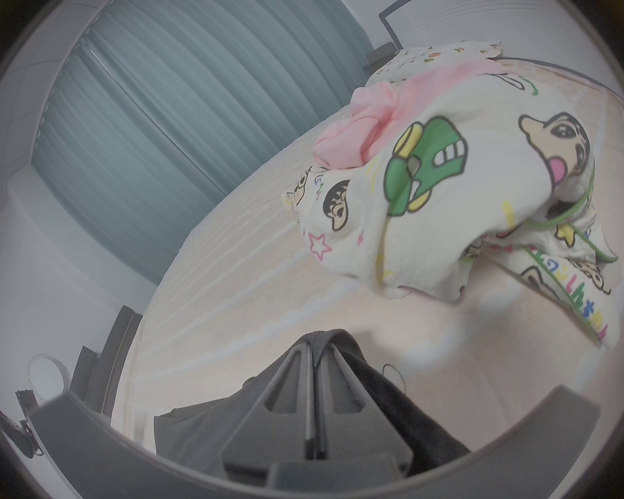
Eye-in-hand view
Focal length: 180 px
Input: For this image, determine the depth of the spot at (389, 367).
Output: ~9.2 centimetres
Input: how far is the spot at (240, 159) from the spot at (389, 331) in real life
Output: ~152.3 centimetres
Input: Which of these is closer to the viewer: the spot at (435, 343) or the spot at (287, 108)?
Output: the spot at (435, 343)
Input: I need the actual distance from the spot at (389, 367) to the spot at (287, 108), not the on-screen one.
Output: ~152.0 centimetres
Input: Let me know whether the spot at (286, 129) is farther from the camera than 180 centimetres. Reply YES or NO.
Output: NO
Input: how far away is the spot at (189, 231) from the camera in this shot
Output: ~153.7 centimetres
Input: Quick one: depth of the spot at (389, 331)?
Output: ~10.7 centimetres
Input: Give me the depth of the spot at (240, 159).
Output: ~126.6 centimetres
